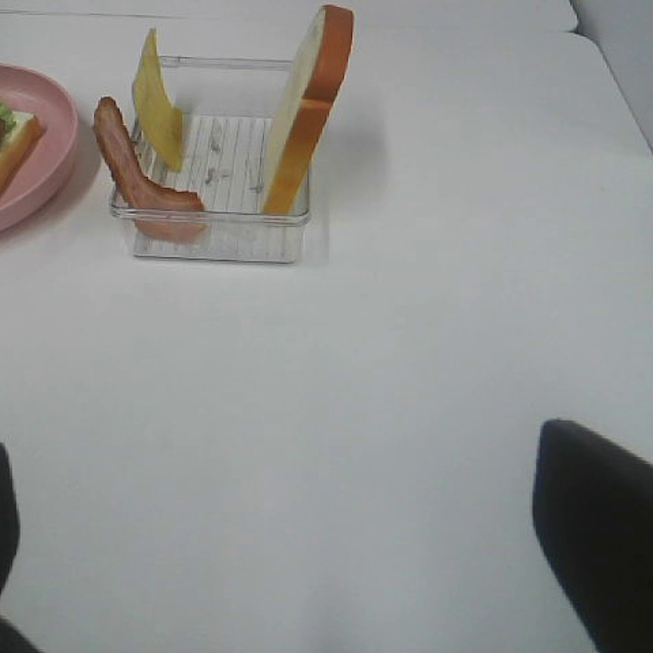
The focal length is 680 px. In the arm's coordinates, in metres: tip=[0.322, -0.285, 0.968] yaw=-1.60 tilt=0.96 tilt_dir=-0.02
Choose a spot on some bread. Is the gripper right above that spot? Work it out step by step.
Bread: pixel (320, 64)
Where the gripper would land: below the image
Gap right in the image ≈ 0.039 m
Gap up in the image ≈ 0.311 m
Image right, in the arm's axes = (cos(yaw), sin(yaw)) = (cos(-1.60), sin(-1.60)) = (-0.029, -1.000)
Image up, in the arm's axes = (-sin(yaw), cos(yaw)) = (1.000, -0.029)
Move = gap right * image right + gap up * image up = 0.039 * (-0.029, -1.000) + 0.311 * (1.000, -0.029) = (0.310, -0.048) m
New position = tip + move = (0.322, -0.285) + (0.310, -0.048) = (0.632, -0.333) m
Length of the move = sqrt(0.310^2 + (-0.048)^2) = 0.314 m
Lined up (within 0.02 m)? 0.314 >= 0.02, so no
